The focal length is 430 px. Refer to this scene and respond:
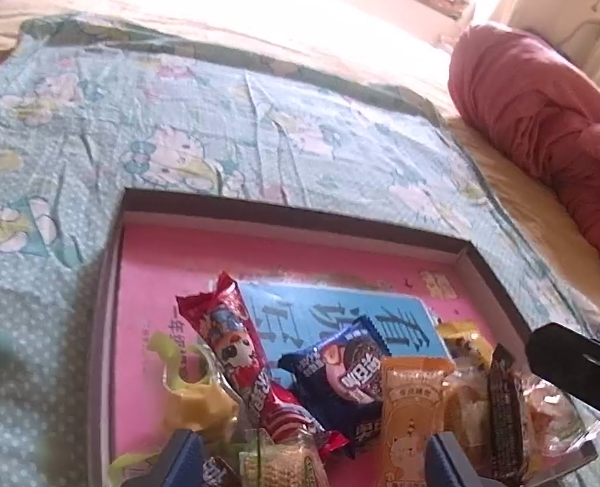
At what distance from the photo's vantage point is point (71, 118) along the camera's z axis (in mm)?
367

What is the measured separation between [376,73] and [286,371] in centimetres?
77.2

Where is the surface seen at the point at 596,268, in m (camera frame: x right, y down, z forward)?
(0.493, 0.020, 0.603)

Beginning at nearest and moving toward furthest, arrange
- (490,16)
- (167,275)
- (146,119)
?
(167,275) → (146,119) → (490,16)

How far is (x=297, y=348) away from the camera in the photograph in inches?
9.94

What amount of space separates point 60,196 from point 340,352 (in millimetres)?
230

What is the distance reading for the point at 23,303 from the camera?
20.3cm

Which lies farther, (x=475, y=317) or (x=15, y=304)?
(x=475, y=317)

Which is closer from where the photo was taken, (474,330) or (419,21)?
(474,330)

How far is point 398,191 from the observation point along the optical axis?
479 millimetres

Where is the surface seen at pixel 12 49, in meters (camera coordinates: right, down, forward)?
(-0.370, -0.274, 0.436)

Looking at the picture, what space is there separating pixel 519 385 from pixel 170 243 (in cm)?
23.9

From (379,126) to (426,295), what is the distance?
1.136 ft

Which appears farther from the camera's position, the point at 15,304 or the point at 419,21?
the point at 419,21

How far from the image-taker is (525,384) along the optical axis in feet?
0.860

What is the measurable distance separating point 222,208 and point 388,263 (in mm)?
144

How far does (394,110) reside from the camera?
71.1 centimetres

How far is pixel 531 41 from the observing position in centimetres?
74.9

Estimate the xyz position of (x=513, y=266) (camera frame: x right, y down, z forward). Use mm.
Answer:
(247, 19, 461)

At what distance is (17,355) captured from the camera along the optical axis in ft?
0.593

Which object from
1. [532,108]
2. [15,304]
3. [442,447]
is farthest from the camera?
[532,108]

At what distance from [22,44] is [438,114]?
693 millimetres

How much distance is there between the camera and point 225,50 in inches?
23.50
